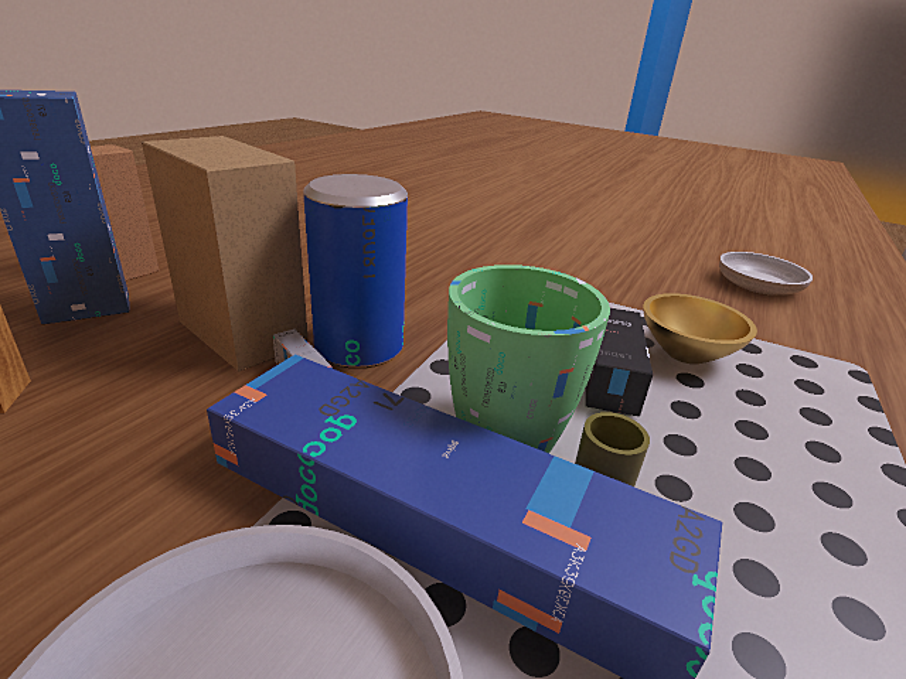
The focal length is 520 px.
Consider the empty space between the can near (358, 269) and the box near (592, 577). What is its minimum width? 4.5 centimetres
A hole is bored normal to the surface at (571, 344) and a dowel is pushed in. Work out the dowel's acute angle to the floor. 1 degree
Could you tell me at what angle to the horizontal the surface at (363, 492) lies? 89 degrees
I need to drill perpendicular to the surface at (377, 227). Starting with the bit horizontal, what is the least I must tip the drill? 0 degrees
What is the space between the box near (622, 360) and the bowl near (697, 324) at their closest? 0.4 centimetres
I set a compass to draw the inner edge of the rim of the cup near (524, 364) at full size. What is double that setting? 7.6 centimetres
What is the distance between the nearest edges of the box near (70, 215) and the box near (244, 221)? 4.5 centimetres
